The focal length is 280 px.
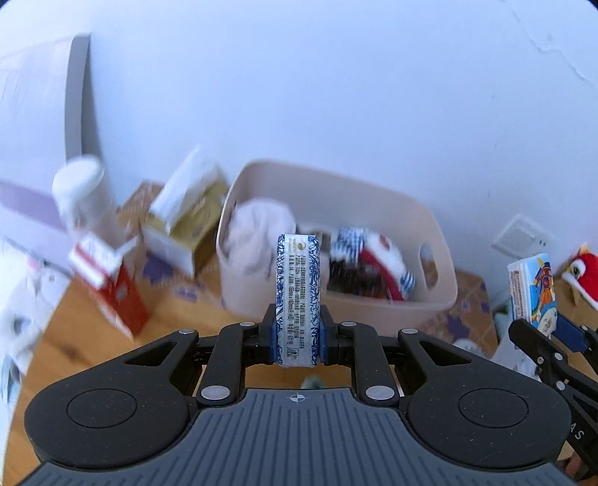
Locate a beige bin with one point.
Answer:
(374,209)

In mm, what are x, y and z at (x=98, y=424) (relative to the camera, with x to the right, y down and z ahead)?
(-47, 40, 41)

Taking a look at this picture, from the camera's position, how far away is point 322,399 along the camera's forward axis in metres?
0.061

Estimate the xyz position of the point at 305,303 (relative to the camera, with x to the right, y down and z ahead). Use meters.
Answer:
(0.001, 0.022, 0.117)

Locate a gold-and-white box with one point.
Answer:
(183, 221)

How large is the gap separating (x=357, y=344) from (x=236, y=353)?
0.039 meters

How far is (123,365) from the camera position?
6.5 cm

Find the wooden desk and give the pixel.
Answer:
[79,329]

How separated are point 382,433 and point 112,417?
6.2 centimetres

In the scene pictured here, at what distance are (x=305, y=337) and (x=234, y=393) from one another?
0.053 metres

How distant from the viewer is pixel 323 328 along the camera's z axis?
111 millimetres

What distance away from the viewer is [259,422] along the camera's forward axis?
5.3cm

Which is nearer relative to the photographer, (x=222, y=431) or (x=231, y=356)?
(x=222, y=431)

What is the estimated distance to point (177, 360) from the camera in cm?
7.4

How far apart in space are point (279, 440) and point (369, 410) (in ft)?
0.073

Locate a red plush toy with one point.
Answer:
[581,269]

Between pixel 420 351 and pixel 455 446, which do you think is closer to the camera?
pixel 455 446

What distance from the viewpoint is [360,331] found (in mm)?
97

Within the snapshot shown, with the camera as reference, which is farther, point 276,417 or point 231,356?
point 231,356

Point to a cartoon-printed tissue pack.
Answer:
(535, 288)

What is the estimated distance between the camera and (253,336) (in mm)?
103

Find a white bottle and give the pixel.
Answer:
(80,191)

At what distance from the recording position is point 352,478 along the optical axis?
1.47 inches
